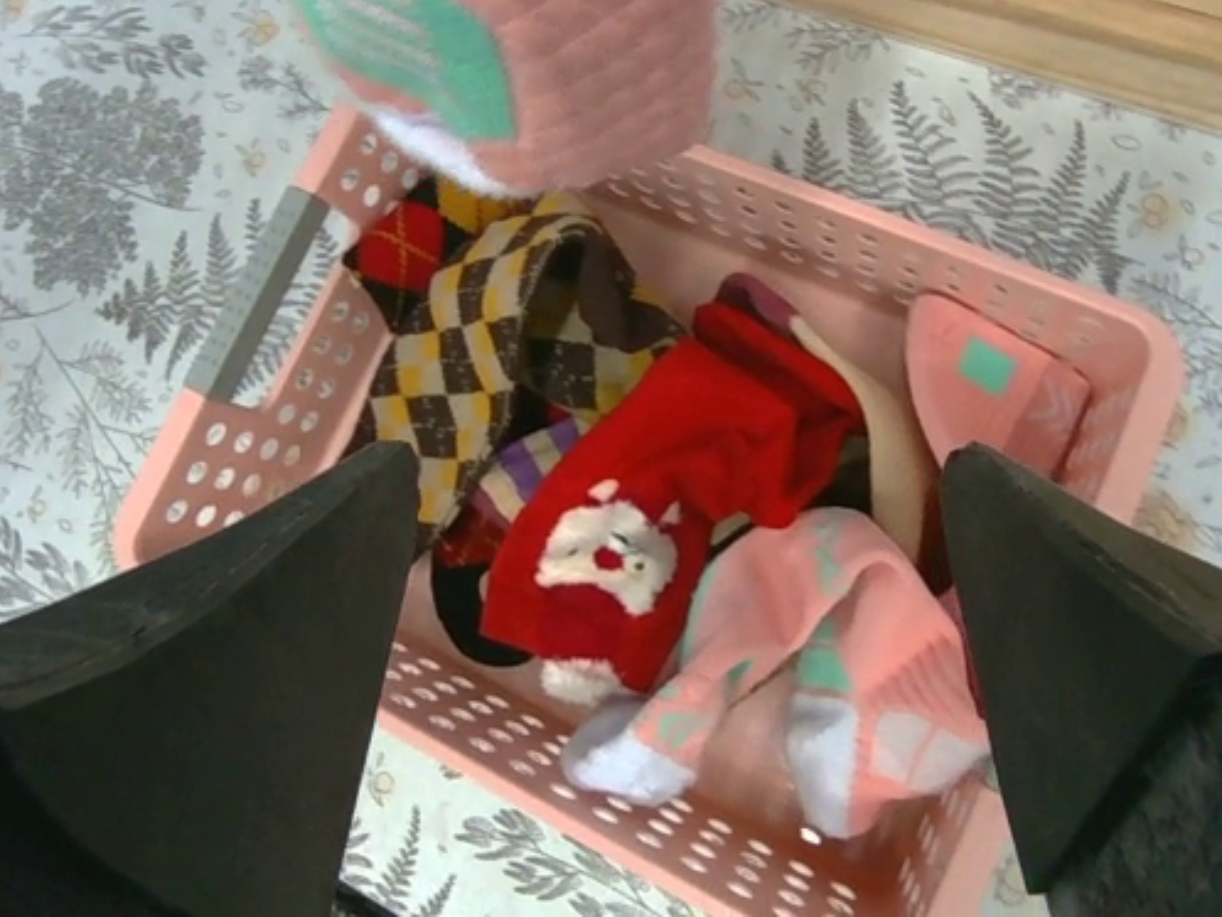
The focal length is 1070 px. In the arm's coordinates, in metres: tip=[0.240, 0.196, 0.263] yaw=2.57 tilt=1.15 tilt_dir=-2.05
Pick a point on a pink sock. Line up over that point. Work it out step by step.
Pink sock: pixel (886, 731)
Going straight down, the gripper lands at: (804, 556)
Gap right in the image ≈ 0.022 m
Gap up in the image ≈ -0.050 m
Image right, in the arm's axes = (cos(yaw), sin(yaw)) = (cos(2.57), sin(2.57)) = (-0.841, 0.541)
Image up, in the arm's axes = (-sin(yaw), cos(yaw)) = (-0.541, -0.841)
Move = gap right · image right + gap up · image up = 0.022 · (-0.841, 0.541) + (-0.050) · (-0.541, -0.841) = (0.009, 0.054) m
Target = tip + move = (0.240, 0.196) + (0.009, 0.054) = (0.249, 0.250) m
Length of the move = √(0.009² + 0.054²) = 0.055 m
Lined up before the move (within 0.02 m)? 0.055 ≥ 0.02, so no
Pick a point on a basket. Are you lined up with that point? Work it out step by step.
Basket: pixel (706, 217)
Going straight down, the gripper lands at: (804, 556)
Gap right in the image ≈ -0.036 m
Gap up in the image ≈ 0.128 m
Image right, in the arm's axes = (cos(yaw), sin(yaw)) = (cos(2.57), sin(2.57)) = (-0.841, 0.541)
Image up, in the arm's axes = (-sin(yaw), cos(yaw)) = (-0.541, -0.841)
Move = gap right · image right + gap up · image up = -0.036 · (-0.841, 0.541) + 0.128 · (-0.541, -0.841) = (-0.039, -0.127) m
Target = tip + move = (0.240, 0.196) + (-0.039, -0.127) = (0.201, 0.069) m
Length of the move = √((-0.039)² + (-0.127)²) = 0.133 m
Lined up (within 0.02 m)? 0.133 ≥ 0.02, so no
